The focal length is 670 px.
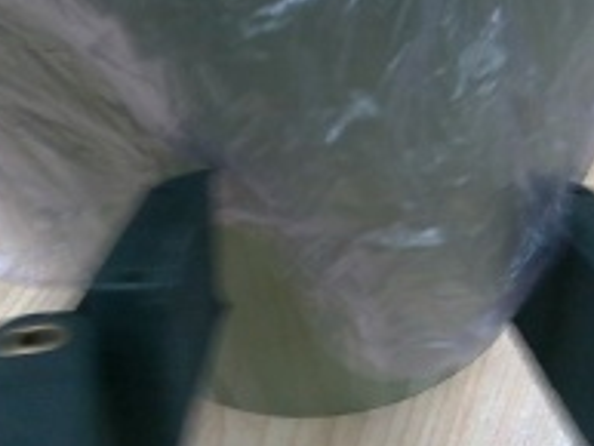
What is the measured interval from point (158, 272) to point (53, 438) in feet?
0.074

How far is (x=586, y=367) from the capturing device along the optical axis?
0.273 feet

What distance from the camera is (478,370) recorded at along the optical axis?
202 millimetres

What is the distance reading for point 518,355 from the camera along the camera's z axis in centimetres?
20.3

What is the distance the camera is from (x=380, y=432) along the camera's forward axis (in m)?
0.193

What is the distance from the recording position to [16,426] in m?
0.060

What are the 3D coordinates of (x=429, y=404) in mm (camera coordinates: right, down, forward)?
(39, 54, 197)

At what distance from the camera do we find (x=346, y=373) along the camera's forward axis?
178mm

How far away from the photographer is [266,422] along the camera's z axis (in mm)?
198

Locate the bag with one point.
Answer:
(352, 78)

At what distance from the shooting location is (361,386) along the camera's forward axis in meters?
0.184

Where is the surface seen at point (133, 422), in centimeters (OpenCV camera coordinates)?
(-2.0, 2.4, 8.1)
